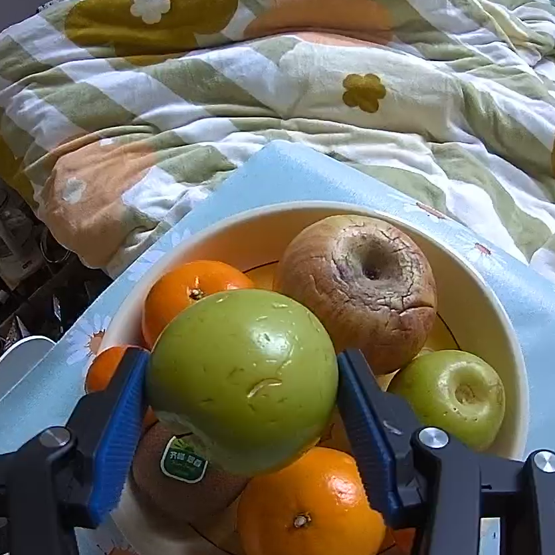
A pointer held at the smaller green apple at pixel (x=451, y=397) should indicate the big green apple at pixel (x=244, y=383). Which way in the image does it aim horizontally, left or right? Answer in JSON. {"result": "left"}
Shove the big green apple at pixel (x=244, y=383) away from the wrinkled brown apple at pixel (x=361, y=290): does it go right or left in this picture? Answer in JSON. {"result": "left"}
If the wrinkled brown apple at pixel (x=361, y=290) got shoved away from the smaller green apple at pixel (x=451, y=397), would it move to the right from the camera's view? Answer in JSON. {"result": "no"}
Were both items moved onto the same ray from the camera without changing their distances, which would be the occluder, the big green apple at pixel (x=244, y=383) or the wrinkled brown apple at pixel (x=361, y=290)? Answer in JSON. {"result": "the big green apple"}
If the left and right halves of the photo were swapped, would the part of the cream bowl at pixel (x=502, y=326) end up in the left half? Answer in JSON. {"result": "yes"}
